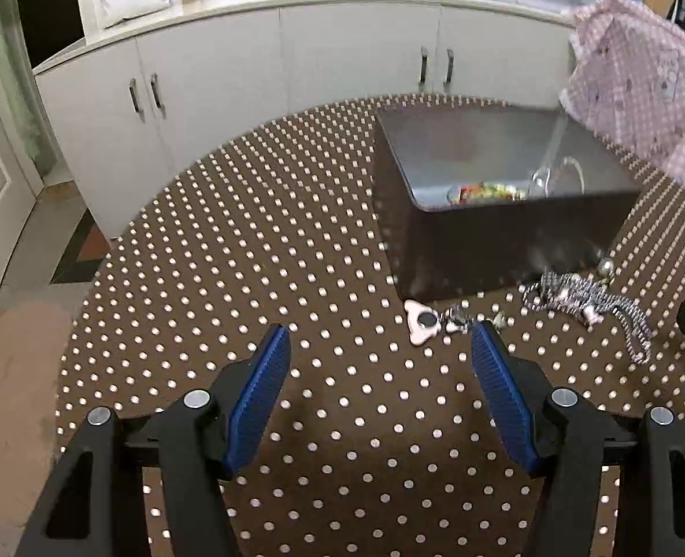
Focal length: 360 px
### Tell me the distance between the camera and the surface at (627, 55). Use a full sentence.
The surface at (627, 55) is at a depth of 0.545 m.

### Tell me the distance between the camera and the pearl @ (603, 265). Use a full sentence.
The pearl @ (603, 265) is at a depth of 0.184 m.

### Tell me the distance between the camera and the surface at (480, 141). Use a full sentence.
The surface at (480, 141) is at a depth of 0.213 m.

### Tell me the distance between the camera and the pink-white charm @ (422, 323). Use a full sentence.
The pink-white charm @ (422, 323) is at a depth of 0.172 m.

